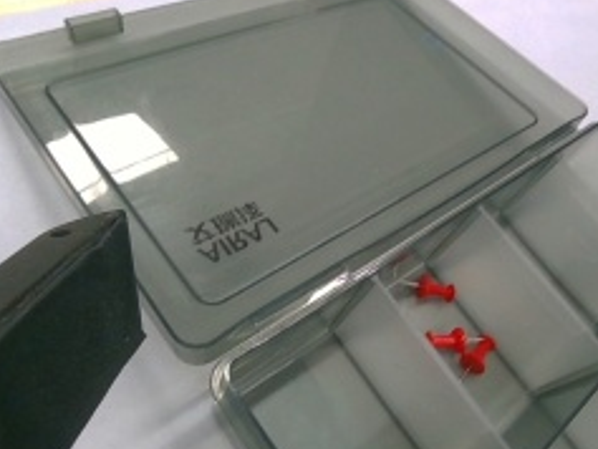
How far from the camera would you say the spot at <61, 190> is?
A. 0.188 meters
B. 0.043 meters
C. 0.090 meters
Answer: A
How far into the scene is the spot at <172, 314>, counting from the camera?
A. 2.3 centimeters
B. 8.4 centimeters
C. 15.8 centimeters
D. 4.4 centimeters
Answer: C
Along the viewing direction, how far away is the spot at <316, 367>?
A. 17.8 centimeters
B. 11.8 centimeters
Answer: A
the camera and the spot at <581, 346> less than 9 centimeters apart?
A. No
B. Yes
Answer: A
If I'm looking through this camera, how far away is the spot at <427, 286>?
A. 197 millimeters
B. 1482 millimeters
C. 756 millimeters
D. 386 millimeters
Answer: A
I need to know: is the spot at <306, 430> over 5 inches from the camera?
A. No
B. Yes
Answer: B
